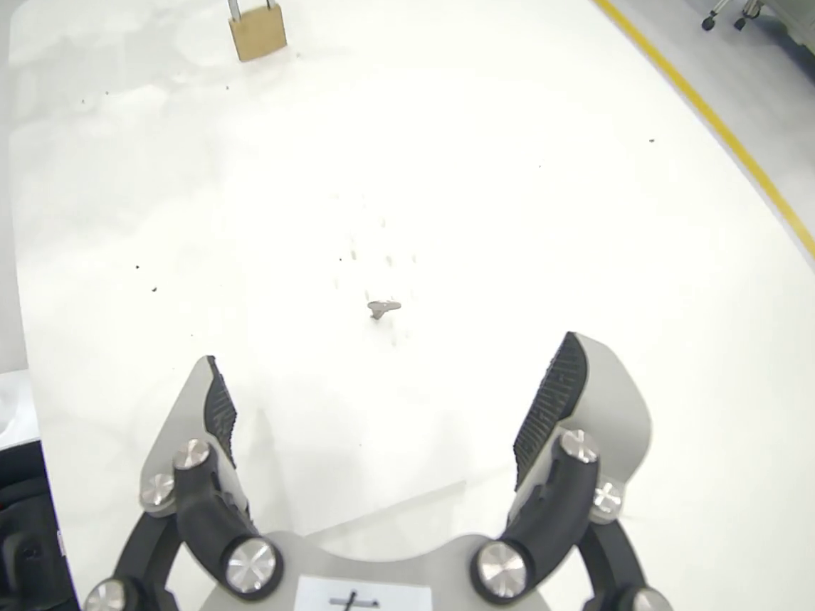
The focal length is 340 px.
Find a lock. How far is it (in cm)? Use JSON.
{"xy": [255, 31], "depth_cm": 28.4}
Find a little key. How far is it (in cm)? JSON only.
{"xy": [383, 307], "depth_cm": 22.6}
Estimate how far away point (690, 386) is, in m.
0.219
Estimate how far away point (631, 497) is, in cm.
19.6
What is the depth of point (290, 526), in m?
0.186
